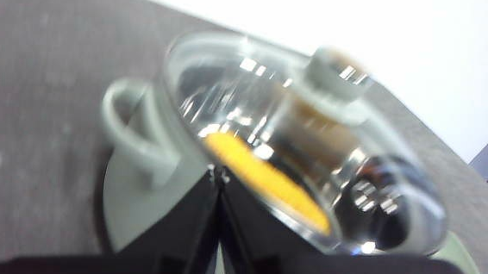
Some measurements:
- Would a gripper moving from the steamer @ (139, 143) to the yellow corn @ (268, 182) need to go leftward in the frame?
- No
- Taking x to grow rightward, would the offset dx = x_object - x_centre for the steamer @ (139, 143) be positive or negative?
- Negative
